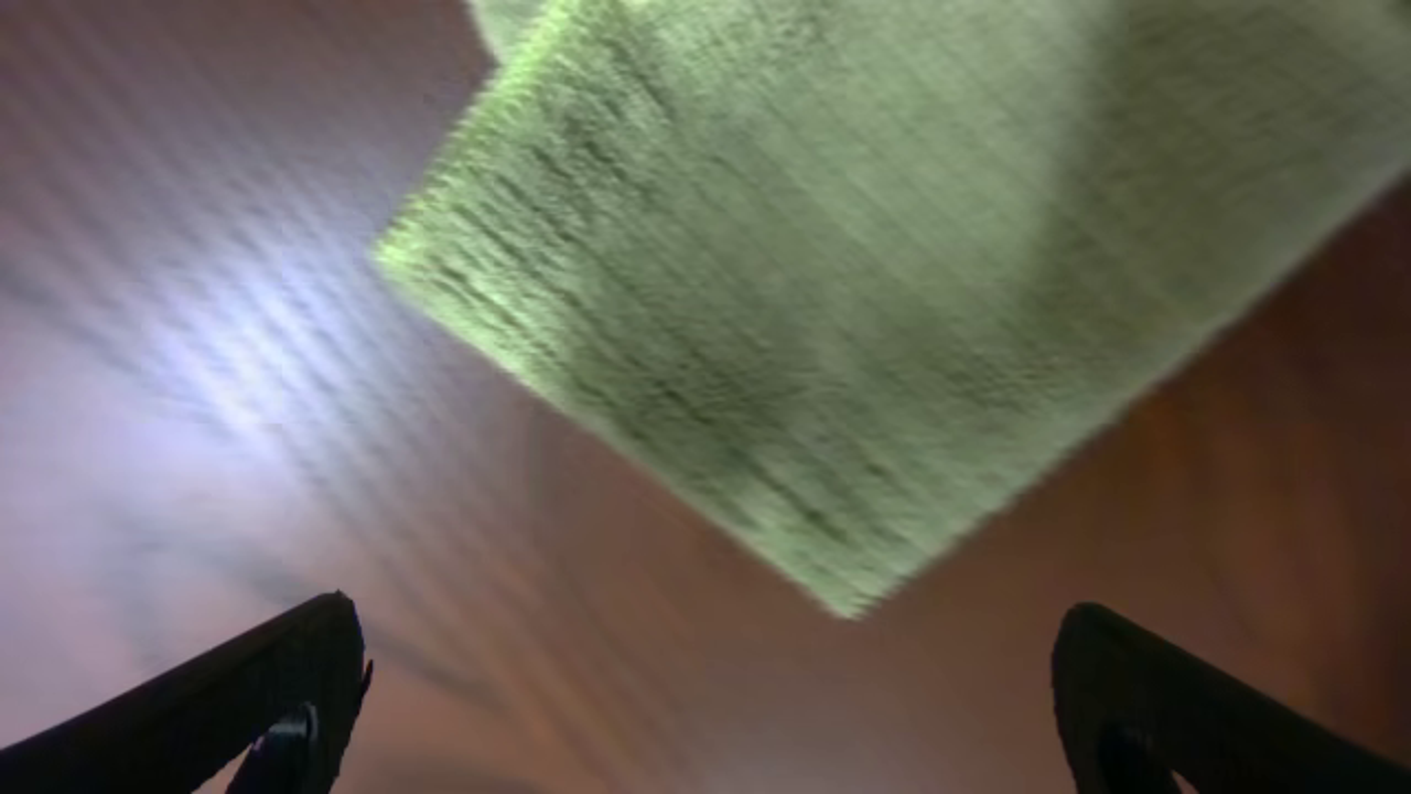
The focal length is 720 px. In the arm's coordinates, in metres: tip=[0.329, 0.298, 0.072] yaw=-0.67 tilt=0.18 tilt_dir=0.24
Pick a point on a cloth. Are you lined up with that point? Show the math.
Cloth: at (882, 265)
Going straight down, the gripper lands at: (663, 444)
Error right in the picture ≈ 0.041 m
Error up in the picture ≈ 0.045 m
Picture right, in the arm's axes = (cos(yaw), sin(yaw)) = (cos(-0.67), sin(-0.67)) = (0.784, -0.621)
Picture up, in the arm's axes = (-sin(yaw), cos(yaw)) = (0.621, 0.784)
Move = error right * picture right + error up * picture up = 0.041 * (0.784, -0.621) + 0.045 * (0.621, 0.784) = (0.060, 0.010) m
New position = tip + move = (0.329, 0.298) + (0.060, 0.010) = (0.389, 0.308) m
Length of the move = sqrt(0.060^2 + 0.010^2) = 0.061 m
Lined up (within 0.02 m)? 0.061 >= 0.02, so no
